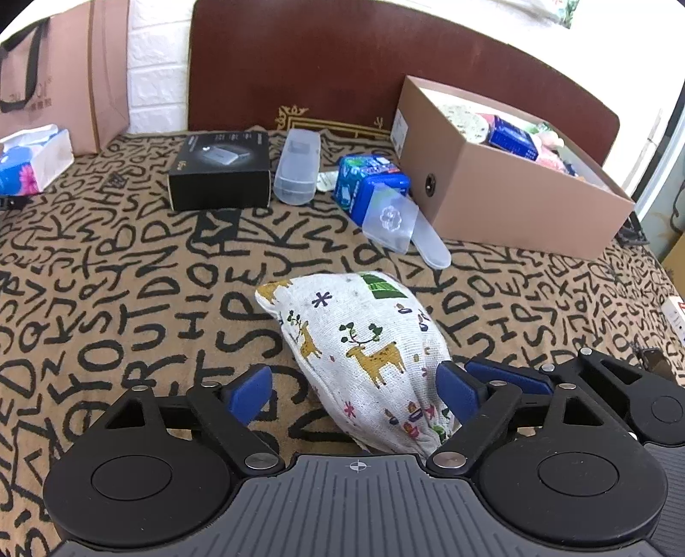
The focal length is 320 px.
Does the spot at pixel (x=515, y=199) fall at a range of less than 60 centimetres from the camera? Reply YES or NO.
YES
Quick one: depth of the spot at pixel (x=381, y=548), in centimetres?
roughly 3.8 centimetres
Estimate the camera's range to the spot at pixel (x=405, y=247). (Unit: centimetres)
roughly 30.1 centimetres
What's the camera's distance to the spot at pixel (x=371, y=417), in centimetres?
roughly 13.3 centimetres
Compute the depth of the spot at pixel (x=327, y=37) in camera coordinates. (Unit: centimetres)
roughly 36.5 centimetres
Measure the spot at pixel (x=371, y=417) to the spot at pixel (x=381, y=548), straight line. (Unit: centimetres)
roughly 9.6 centimetres
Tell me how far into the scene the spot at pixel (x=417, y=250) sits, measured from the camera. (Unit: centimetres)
roughly 30.9 centimetres
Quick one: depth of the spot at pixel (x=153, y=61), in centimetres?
roughly 34.0 centimetres
